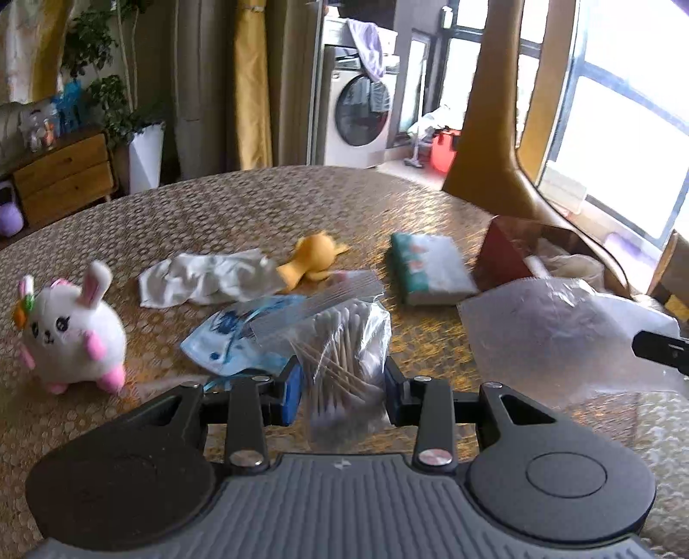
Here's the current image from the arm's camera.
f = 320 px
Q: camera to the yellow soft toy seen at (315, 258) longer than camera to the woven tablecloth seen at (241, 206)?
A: Nope
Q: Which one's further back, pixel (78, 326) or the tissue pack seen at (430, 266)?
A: The tissue pack seen at (430, 266)
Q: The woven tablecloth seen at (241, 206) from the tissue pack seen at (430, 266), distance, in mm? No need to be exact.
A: 306 millimeters
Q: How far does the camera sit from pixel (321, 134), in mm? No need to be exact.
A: 1652 millimeters
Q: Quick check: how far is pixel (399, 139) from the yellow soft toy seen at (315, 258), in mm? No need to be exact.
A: 2358 millimeters
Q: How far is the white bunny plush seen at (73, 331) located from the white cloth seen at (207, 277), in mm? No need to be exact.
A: 167 millimeters
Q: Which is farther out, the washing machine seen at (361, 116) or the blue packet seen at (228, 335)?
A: The washing machine
